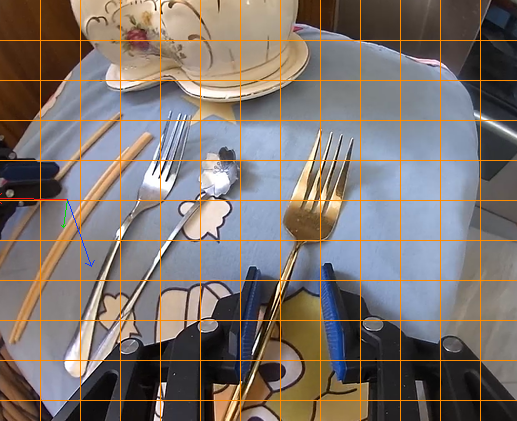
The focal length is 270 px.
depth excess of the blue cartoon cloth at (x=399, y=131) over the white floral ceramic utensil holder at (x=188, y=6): 5.1 cm
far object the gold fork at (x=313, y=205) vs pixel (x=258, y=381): The gold fork at (x=313, y=205)
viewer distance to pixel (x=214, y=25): 11.0 cm
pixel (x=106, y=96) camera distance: 20.8 cm
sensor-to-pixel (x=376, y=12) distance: 26.3 cm
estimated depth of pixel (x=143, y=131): 18.1 cm
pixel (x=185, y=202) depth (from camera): 15.3 cm
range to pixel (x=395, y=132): 15.1 cm
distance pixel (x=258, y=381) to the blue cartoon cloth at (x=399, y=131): 16.8 cm
